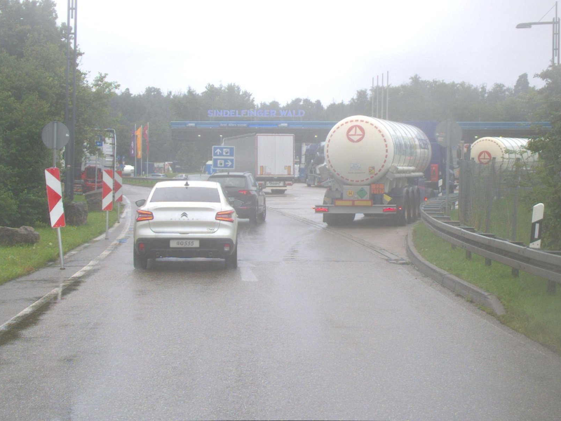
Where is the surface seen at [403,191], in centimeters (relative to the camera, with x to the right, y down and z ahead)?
(359, -56, 3502)

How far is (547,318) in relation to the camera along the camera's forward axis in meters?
13.4

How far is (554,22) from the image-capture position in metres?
55.1

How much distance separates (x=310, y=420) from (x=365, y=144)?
27508 mm

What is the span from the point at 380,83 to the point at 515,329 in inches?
882

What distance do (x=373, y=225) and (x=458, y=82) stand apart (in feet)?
15.8

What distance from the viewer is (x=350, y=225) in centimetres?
3507

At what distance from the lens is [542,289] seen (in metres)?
15.2

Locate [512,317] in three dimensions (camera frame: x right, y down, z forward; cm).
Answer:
(271, 124, 1405)

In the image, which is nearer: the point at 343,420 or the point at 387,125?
the point at 343,420

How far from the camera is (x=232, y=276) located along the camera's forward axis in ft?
62.9

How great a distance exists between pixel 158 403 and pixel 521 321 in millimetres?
6524

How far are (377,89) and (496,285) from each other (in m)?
19.3

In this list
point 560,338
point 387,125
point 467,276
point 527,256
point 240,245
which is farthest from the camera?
point 387,125

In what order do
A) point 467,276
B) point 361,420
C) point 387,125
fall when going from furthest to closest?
point 387,125 > point 467,276 > point 361,420

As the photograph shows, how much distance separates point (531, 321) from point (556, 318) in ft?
1.02

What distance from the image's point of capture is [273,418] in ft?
26.1

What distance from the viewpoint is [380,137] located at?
3505 centimetres

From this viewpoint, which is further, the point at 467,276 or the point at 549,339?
the point at 467,276

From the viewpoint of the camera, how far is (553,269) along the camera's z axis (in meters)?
14.6

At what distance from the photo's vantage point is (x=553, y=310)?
553 inches

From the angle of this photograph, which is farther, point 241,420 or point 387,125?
point 387,125

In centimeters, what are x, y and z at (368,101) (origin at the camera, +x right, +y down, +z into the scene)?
(259, -317, 3519)
